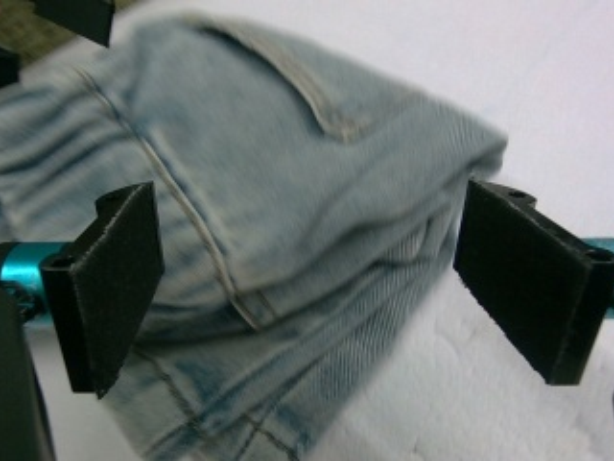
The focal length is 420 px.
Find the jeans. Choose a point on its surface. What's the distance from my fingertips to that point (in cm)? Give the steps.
Where the fingertips would meet: at (309, 254), depth ≈ 11.2 cm
Jeans: at (254, 193), depth ≈ 12.7 cm
Forward = object depth - fingertip depth = 12.7 - 11.2 = 1.5 cm
Right of the fingertips ≈ -1.5 cm
Down from the fingertips ≈ -1.8 cm
Total distance = √(forward² + right² + down²) = √(1.5² + (-1.5)² + (-1.8)²) = 2.8 cm
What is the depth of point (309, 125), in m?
0.145
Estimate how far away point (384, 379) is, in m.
0.139
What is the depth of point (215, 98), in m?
0.148
